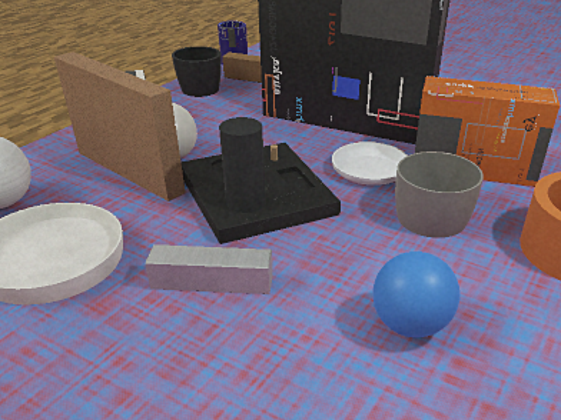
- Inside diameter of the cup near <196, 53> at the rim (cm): 5.2
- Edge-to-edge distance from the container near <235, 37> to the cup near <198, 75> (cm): 6.0
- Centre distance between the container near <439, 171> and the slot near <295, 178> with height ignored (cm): 12.7
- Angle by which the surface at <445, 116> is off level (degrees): 90
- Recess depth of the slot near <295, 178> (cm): 0.5
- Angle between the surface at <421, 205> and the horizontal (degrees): 87
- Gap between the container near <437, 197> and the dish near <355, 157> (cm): 2.4
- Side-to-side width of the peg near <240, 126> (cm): 3.4
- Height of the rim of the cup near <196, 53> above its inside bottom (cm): 4.2
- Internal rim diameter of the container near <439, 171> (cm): 6.7
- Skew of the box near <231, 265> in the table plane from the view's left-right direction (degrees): 6
